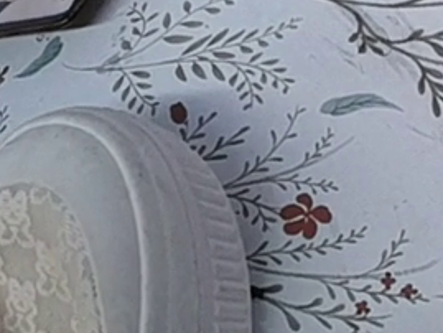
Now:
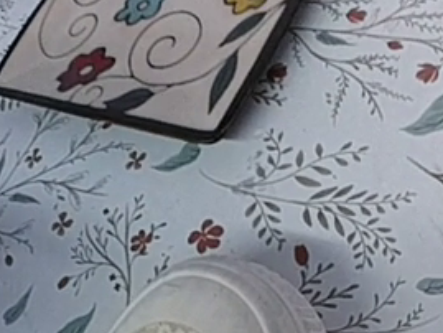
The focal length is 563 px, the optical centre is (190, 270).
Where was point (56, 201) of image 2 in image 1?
out of view
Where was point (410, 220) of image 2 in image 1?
[300, 44]
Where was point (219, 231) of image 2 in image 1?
hidden
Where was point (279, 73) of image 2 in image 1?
out of view
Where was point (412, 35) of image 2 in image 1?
out of view
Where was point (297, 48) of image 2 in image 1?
out of view
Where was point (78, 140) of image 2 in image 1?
out of view
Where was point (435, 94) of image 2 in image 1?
out of view
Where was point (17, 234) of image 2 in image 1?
out of view
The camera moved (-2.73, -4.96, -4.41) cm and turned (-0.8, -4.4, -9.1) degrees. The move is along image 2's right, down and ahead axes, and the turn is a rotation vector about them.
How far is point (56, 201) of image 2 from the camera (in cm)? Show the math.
Same point in image 1: out of view, so can't triangulate
Estimated depth ≈ 31.7 cm
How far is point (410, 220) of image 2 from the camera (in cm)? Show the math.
Same point in image 1: (300, 44)
Lens distortion: too large to triangulate
Estimated depth ≈ 21.5 cm
